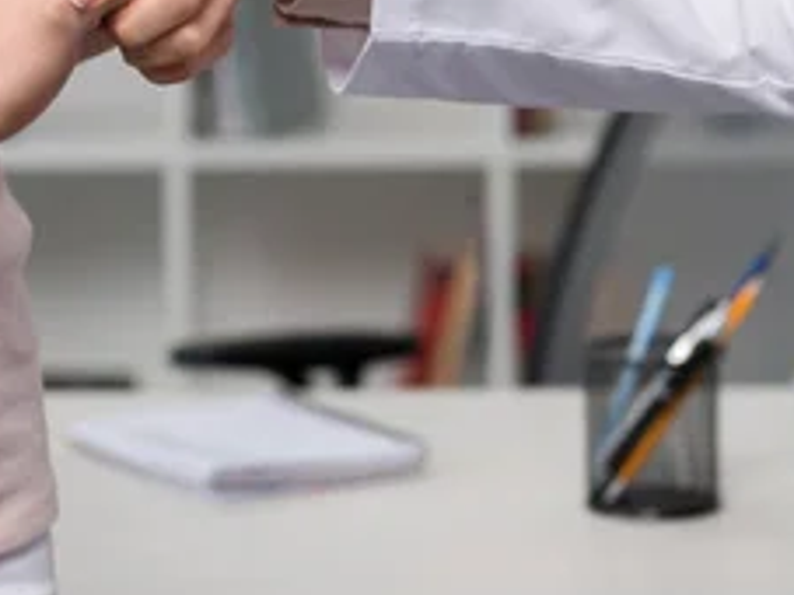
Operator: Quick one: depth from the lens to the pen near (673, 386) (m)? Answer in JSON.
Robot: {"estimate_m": 2.2}
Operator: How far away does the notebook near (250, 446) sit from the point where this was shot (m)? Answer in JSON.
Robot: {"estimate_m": 2.4}
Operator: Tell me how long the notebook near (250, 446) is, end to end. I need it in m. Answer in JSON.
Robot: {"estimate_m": 0.2}
